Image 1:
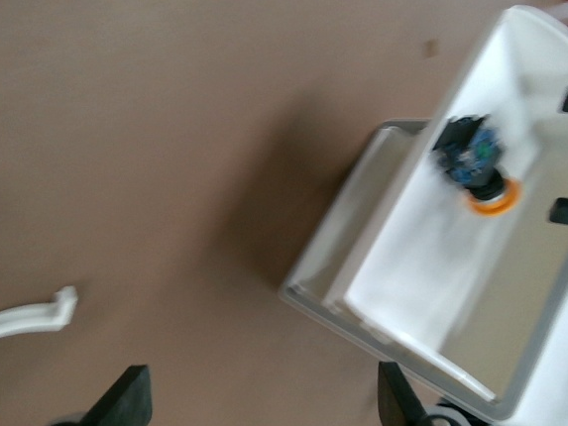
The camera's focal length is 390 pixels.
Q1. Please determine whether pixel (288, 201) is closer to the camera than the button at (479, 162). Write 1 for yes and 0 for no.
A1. 0

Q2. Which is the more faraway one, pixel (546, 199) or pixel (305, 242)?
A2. pixel (305, 242)

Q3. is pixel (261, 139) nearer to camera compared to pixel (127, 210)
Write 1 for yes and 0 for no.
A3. 0

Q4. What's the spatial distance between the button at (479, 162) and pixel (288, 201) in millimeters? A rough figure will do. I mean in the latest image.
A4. roughly 228 mm

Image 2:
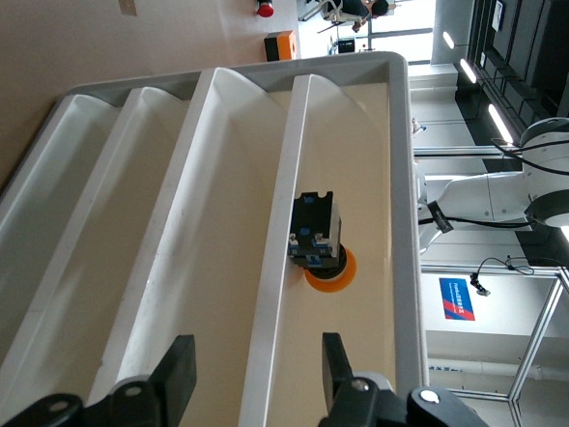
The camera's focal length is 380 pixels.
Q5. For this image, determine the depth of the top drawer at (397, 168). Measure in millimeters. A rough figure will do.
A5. roughly 211 mm

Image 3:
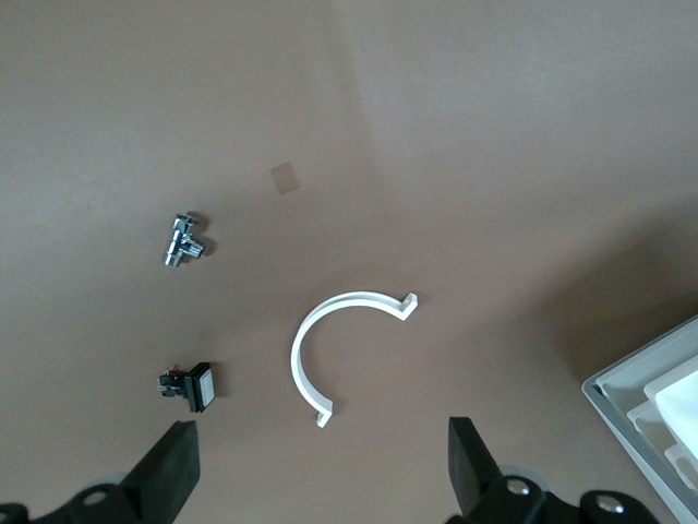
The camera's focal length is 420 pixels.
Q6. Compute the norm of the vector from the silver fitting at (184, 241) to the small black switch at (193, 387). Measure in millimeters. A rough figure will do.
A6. roughly 169 mm

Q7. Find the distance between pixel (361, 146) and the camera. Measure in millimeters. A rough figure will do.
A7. roughly 437 mm

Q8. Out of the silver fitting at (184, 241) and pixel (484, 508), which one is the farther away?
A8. the silver fitting at (184, 241)

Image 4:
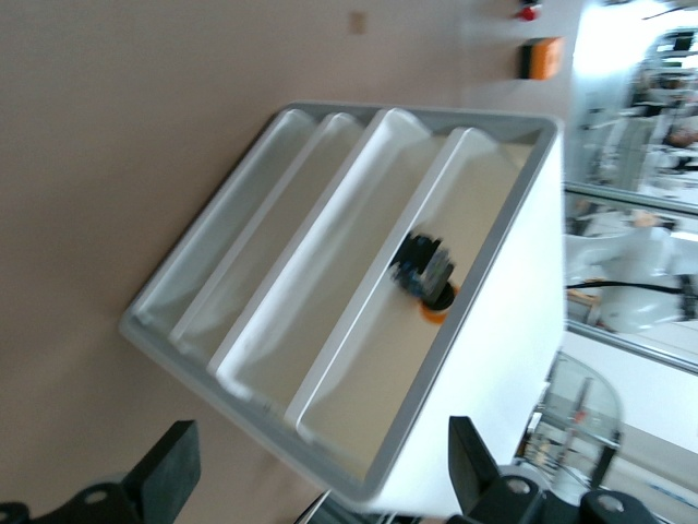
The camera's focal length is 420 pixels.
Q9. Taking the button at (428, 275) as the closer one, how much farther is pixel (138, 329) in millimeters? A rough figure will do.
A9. roughly 72 mm

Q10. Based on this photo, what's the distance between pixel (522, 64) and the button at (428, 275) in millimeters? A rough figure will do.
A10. roughly 857 mm

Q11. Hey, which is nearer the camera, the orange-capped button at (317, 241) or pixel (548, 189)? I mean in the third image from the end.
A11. the orange-capped button at (317, 241)

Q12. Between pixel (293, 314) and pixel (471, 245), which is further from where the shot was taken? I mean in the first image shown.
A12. pixel (293, 314)

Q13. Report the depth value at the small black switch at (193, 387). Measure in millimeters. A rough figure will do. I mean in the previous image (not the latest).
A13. roughly 487 mm

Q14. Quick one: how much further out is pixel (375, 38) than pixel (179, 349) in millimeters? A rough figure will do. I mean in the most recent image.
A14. roughly 210 mm

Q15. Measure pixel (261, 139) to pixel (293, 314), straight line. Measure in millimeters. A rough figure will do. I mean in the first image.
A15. roughly 237 mm

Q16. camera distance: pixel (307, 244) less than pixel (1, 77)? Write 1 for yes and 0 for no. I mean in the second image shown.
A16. 1

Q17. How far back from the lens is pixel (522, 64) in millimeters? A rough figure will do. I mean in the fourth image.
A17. roughly 939 mm

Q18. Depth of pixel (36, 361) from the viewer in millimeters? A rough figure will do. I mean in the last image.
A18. roughly 334 mm

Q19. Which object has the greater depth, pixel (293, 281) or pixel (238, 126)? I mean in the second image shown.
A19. pixel (238, 126)

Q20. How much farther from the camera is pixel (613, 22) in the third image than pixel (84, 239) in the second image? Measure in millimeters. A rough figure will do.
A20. 164 mm

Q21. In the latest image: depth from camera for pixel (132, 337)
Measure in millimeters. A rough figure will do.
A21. roughly 362 mm

